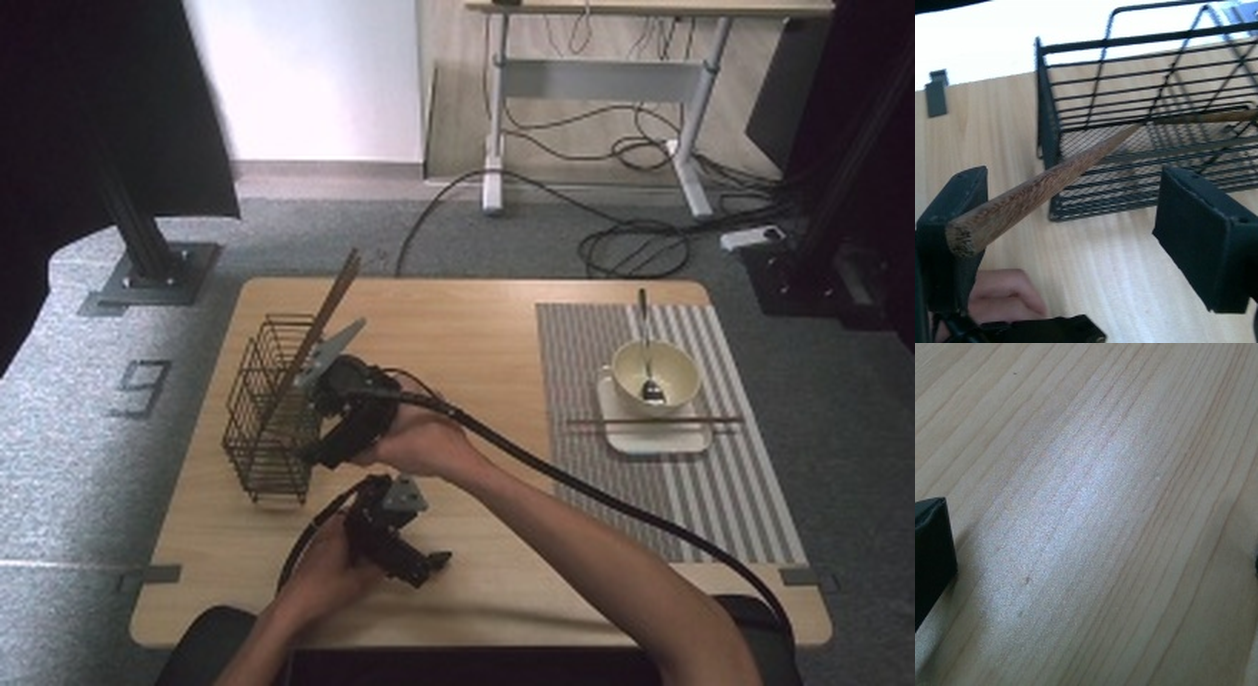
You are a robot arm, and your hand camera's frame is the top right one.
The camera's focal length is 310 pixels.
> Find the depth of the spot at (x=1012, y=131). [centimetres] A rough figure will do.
31 cm
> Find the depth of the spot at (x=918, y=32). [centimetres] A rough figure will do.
118 cm
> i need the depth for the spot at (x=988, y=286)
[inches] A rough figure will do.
8 in
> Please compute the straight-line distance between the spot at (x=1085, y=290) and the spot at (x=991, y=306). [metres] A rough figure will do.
0.09 m
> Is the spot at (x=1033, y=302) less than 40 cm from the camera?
yes
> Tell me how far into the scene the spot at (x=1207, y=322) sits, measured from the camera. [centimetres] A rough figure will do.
25 cm
